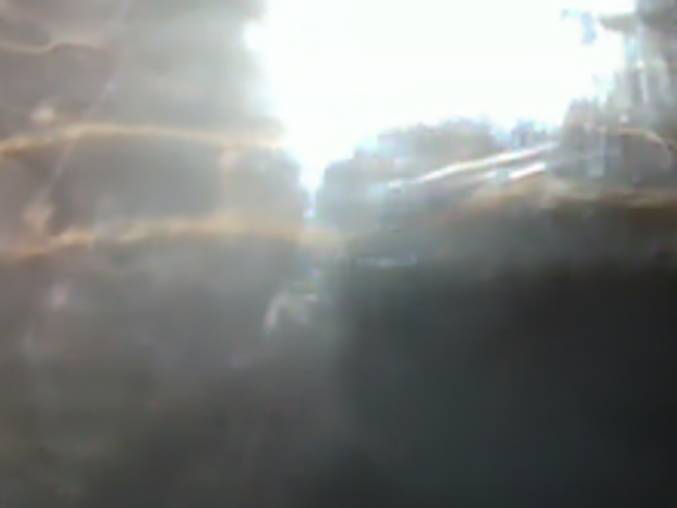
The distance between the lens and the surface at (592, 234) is 219 millimeters.
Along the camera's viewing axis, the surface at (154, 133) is 223 millimeters out.
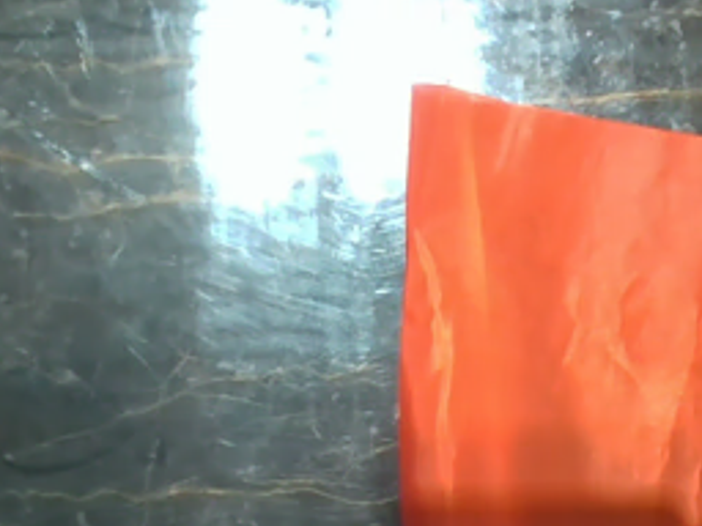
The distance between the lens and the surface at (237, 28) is 426 millimeters.
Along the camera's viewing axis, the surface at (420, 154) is 424 millimeters out.
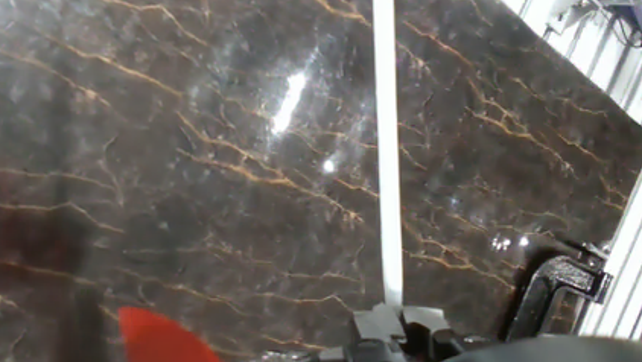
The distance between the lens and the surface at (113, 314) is 495 millimeters.
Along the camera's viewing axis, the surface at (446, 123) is 652 millimeters out.
